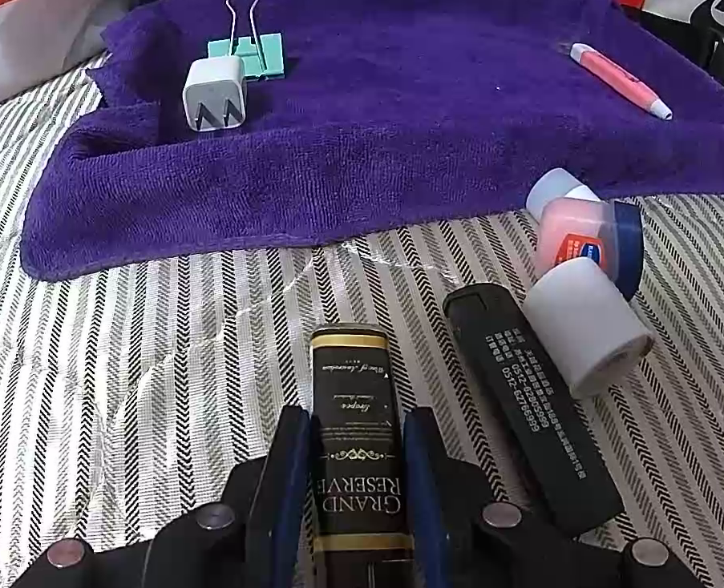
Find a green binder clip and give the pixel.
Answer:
(252,51)

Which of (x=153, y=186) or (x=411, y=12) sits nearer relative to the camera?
(x=153, y=186)

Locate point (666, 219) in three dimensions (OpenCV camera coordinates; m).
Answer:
(0.135, -0.033, 0.186)

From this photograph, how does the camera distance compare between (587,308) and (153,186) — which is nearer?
(587,308)

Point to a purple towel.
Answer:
[404,119]

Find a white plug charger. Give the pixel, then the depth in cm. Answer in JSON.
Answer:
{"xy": [213, 93], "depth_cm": 19.9}

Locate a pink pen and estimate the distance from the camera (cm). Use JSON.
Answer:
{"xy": [620, 79], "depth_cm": 24.8}

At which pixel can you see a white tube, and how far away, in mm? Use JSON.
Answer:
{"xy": [584, 324], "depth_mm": 121}

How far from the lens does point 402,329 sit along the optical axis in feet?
0.486

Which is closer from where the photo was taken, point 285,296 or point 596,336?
point 596,336

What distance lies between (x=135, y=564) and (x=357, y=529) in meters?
0.048

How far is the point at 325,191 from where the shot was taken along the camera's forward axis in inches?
6.24

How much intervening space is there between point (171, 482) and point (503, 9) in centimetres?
35.2

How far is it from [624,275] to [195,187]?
13.8 centimetres

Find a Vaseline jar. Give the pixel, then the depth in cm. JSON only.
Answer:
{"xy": [584, 239], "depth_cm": 13.8}

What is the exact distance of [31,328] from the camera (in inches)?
5.70

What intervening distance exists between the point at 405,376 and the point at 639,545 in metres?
0.084

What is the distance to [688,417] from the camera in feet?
0.414

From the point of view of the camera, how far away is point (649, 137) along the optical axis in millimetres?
170

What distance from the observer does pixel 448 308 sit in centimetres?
14.4

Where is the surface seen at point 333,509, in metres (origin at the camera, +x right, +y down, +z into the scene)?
(-0.006, 0.047, 0.099)

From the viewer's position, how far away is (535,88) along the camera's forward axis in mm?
247

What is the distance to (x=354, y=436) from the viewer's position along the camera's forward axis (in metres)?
0.112
